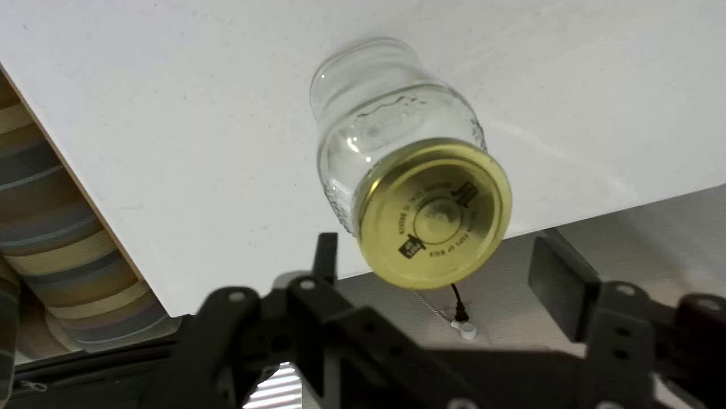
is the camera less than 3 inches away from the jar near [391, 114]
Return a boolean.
false
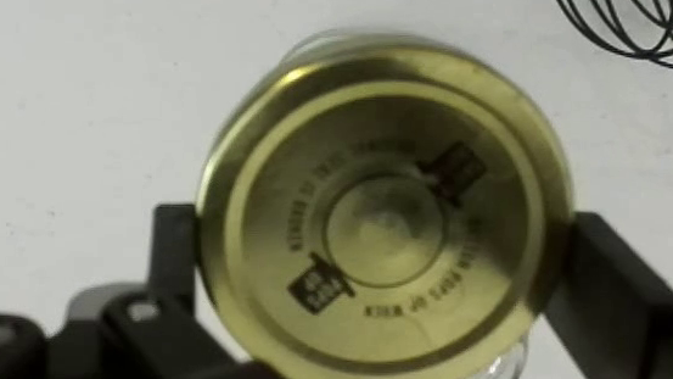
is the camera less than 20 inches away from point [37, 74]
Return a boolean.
true
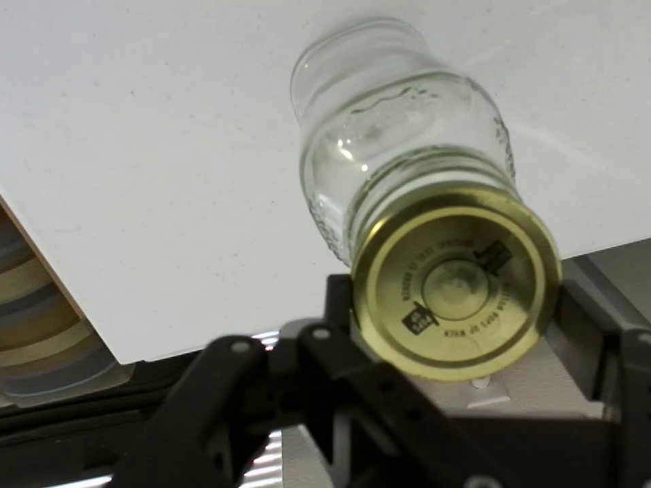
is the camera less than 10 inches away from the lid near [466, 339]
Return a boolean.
true
